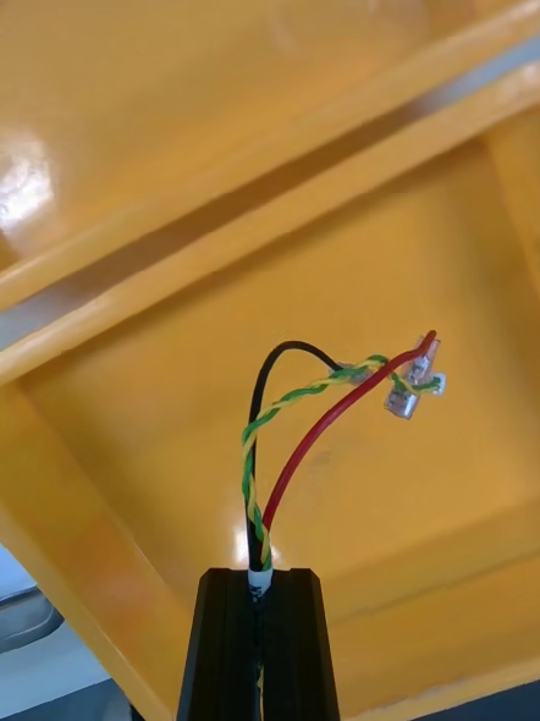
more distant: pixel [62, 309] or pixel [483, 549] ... pixel [483, 549]
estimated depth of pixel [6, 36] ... 9.3 inches
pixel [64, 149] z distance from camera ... 9.9 inches
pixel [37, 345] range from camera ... 8.7 inches
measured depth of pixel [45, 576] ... 10.4 inches
